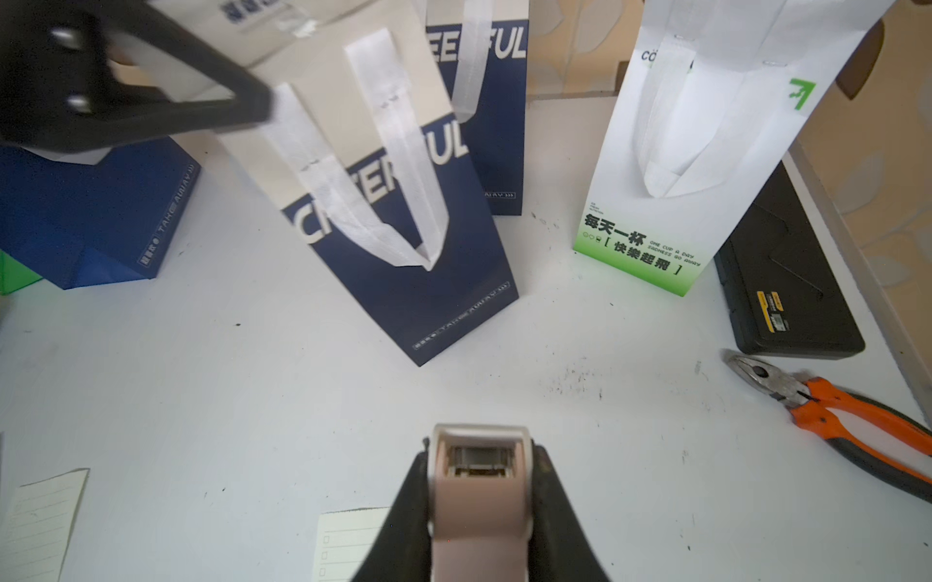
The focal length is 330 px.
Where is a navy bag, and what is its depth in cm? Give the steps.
Pixel: (89, 221)
Edge pixels: (97, 164), (104, 283)
Span in the image = √((104 - 97)² + (283 - 164)²) = 119 px
Actual span ≈ 13.7 cm
Distance = focal length · actual span / span in the image = 330 · 13.7 / 119 = 38.0 cm
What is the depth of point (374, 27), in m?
0.179
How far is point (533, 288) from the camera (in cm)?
36.8
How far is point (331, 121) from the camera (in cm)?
19.2
